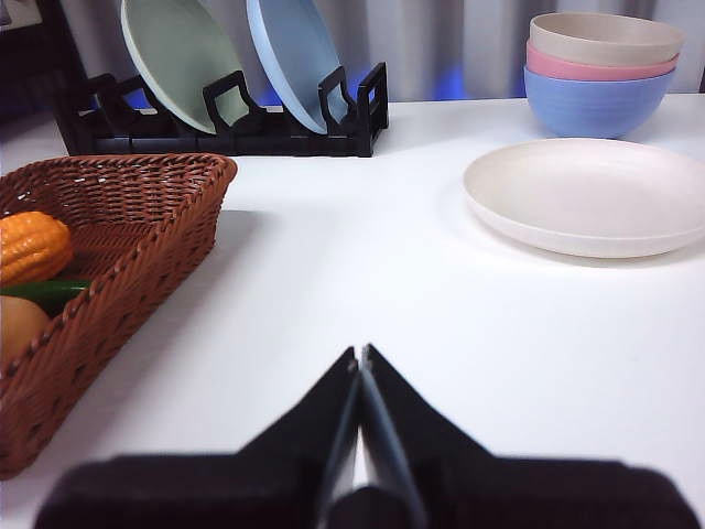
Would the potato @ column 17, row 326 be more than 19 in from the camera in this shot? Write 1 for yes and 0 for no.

0

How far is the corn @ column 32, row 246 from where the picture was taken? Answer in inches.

approx. 13.0 in

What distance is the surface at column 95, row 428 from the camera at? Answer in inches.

approx. 10.4 in

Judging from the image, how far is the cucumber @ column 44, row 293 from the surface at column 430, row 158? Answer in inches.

approx. 15.4 in

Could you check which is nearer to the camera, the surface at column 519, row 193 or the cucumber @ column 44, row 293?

the cucumber @ column 44, row 293

